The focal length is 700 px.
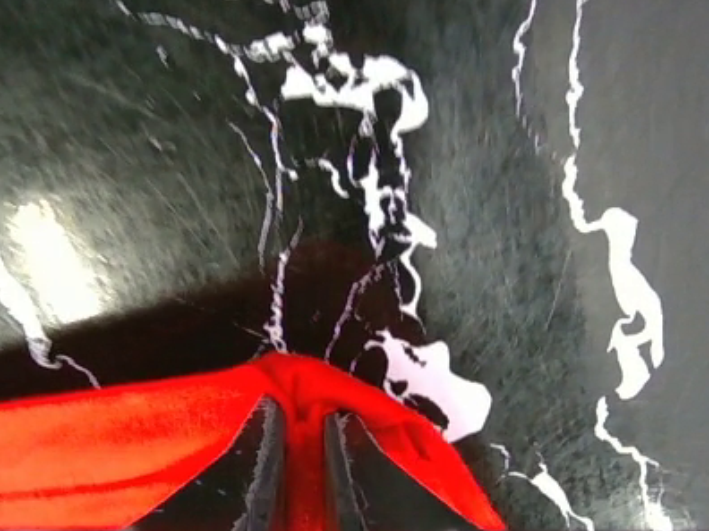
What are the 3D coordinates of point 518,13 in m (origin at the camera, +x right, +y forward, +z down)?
(0.034, 0.152, -0.052)

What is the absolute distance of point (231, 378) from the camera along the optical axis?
0.559 ft

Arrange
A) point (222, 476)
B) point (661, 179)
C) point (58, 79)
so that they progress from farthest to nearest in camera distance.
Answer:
1. point (661, 179)
2. point (58, 79)
3. point (222, 476)

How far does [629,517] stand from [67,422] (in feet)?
0.520

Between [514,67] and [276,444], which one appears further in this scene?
[514,67]

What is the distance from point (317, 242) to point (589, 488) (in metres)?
0.107

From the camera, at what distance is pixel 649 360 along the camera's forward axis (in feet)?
0.603

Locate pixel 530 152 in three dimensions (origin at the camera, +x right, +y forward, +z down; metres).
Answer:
(0.039, 0.162, -0.025)

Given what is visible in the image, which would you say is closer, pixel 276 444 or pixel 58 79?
pixel 276 444

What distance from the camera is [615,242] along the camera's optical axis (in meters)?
0.171

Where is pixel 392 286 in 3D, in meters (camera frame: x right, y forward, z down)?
(0.009, 0.170, 0.005)

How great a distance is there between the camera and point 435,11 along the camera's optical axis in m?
0.150

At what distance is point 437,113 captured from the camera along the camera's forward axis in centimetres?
15.7

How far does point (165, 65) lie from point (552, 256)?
98 millimetres

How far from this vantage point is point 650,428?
0.191m

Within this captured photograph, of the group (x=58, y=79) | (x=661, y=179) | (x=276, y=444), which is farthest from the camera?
(x=661, y=179)

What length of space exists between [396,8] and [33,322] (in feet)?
0.361

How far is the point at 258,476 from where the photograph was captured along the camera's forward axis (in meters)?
0.104

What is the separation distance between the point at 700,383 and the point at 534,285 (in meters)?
0.056

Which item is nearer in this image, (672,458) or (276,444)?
(276,444)

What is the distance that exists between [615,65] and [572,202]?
0.100 ft

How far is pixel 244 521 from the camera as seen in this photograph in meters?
0.087

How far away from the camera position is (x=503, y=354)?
17.9 cm
